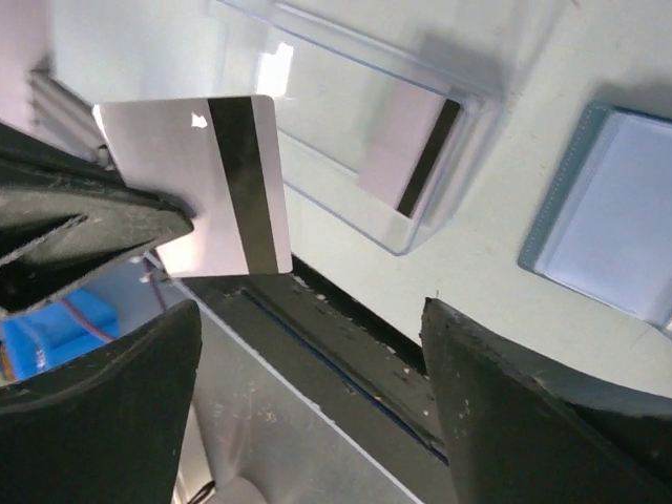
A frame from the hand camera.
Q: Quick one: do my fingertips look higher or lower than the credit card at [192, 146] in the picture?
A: lower
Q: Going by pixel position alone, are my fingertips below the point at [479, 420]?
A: no
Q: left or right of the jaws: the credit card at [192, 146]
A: left
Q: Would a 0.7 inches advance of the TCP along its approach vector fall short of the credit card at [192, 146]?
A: yes
